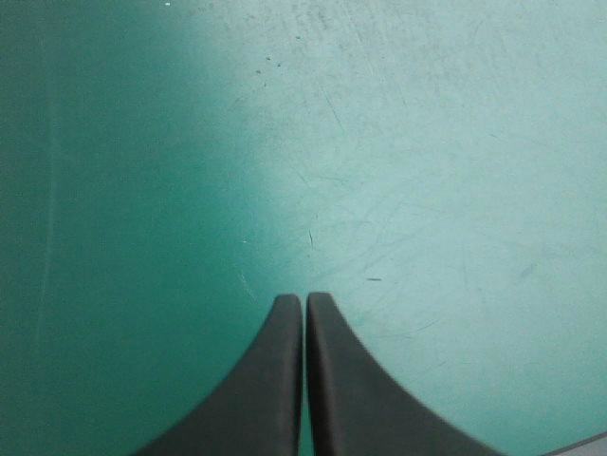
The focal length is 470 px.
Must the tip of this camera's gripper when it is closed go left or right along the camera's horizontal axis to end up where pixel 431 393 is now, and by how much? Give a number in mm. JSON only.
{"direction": "right", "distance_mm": 79}

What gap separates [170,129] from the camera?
352 mm

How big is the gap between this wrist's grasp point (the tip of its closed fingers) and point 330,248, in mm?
201

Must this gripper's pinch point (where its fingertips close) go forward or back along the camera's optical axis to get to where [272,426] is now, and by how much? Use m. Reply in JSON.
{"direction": "back", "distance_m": 0.055}

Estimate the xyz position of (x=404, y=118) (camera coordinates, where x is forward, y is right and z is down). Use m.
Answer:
(0.344, 0.077, -0.063)

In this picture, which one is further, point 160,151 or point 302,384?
point 160,151

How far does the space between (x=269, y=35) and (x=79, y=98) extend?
0.154 m

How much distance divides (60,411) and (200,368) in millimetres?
92

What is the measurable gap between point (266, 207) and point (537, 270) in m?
0.184

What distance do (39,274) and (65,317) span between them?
3.7 centimetres

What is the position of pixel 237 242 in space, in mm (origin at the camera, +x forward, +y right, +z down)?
(325, -43, 26)

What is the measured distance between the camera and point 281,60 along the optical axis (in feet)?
1.188

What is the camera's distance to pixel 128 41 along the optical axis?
0.374 metres

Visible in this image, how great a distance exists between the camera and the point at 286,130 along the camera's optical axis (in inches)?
13.64

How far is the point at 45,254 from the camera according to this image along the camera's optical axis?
1.081 feet

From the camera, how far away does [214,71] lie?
0.363 metres

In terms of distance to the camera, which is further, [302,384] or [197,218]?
[197,218]

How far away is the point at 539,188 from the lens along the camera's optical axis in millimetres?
324

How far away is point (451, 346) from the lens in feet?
0.980

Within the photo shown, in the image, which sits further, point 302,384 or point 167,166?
point 167,166

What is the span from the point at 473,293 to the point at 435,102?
0.139 m

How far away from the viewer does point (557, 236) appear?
0.314 meters

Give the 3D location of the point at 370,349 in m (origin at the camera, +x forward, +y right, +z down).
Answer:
(0.301, 0.045, 0.092)

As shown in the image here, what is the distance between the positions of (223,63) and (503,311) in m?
0.267

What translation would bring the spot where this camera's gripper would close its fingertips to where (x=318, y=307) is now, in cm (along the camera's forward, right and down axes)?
(-1.2, 0.3, -0.8)
